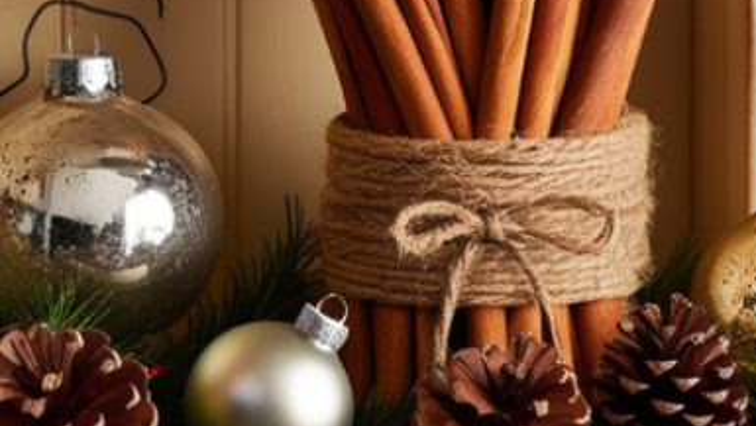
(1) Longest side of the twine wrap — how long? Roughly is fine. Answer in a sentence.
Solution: It measures roughly 10cm.
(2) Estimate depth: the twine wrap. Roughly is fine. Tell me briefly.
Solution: Close to 66cm.
